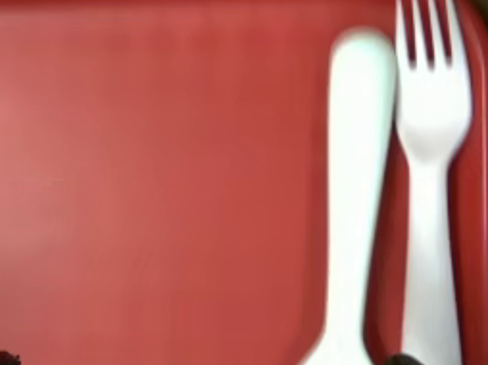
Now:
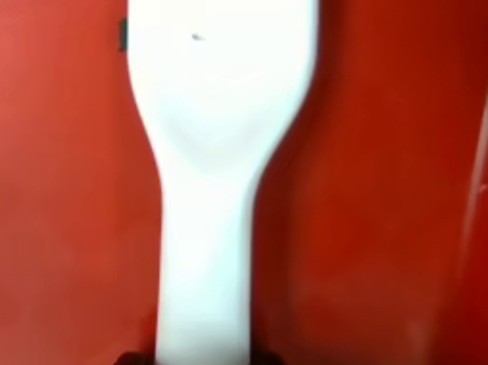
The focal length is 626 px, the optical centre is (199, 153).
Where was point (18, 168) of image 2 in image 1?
[244, 190]
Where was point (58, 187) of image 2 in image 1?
[261, 197]
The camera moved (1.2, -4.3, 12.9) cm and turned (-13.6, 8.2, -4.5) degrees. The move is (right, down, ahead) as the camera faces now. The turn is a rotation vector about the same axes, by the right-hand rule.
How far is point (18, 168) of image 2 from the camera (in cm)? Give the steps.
Match in image 1: (244, 190)
Lens distortion: small
With the camera's turn undone = (244, 190) rotated by (13.6, -8.2, 4.5) degrees = (157, 40)
Parallax in x = 157 − 18 = 139 px
Pixels from centre = 157 − 199 = -42 px
Depth = (focal length × move right − pixels from centre × move ahead) ÷ parallax = (626 × 1.2 − (-42) × 12.9) ÷ 139 = (751.2 − (-541.8)) ÷ 139 = 1293 ÷ 139 = 9.3 cm
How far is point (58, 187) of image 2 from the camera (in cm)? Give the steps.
Match in image 1: (261, 197)
Lens distortion: small
With the camera's turn undone = (261, 197) rotated by (13.6, -8.2, 4.5) degrees = (173, 49)
Parallax in y = 49 − 187 = -138 px
Pixels from centre = 49 − 153 = -104 px
Depth = (focal length × move down − pixels from centre × move ahead) ÷ parallax = (626 × (-4.3) − (-104) × 12.9) ÷ (-138) = (-2691.8 − (-1341.6)) ÷ (-138) = -1350.2 ÷ (-138) = 9.8 cm
